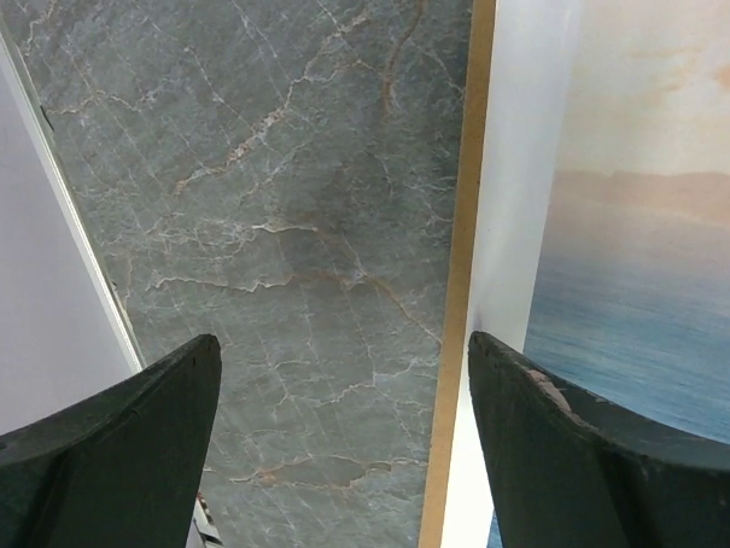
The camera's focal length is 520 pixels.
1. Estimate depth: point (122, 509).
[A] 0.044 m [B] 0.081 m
B
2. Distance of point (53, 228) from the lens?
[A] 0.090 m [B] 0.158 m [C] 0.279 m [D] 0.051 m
C
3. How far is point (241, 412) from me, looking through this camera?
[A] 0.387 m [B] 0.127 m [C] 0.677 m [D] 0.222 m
D
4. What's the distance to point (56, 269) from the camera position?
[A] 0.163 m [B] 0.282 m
B
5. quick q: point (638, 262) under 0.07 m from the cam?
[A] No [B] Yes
A
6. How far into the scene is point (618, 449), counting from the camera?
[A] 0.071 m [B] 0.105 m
A
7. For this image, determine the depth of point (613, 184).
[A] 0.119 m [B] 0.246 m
A
